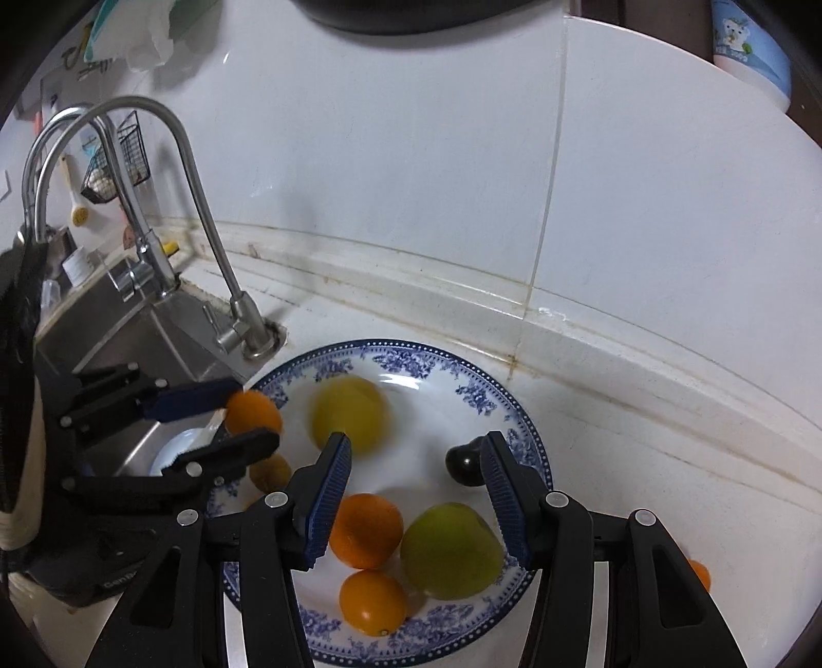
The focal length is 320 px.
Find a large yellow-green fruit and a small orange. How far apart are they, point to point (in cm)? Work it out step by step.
Large yellow-green fruit: at (349, 404), depth ≈ 16.1 cm
Small orange: at (249, 409), depth ≈ 15.4 cm
Offset across the image ≈ 5.6 cm
Depth offset = 16.1 - 15.4 = 0.7 cm
Distance = √(offset across the image² + depth offset²) = √(5.6² + 0.7²) = 5.6 cm
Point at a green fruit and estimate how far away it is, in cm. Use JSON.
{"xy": [452, 555], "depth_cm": 11.1}
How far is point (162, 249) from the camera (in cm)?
33.6
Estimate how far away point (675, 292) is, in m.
0.146
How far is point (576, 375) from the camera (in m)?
0.217
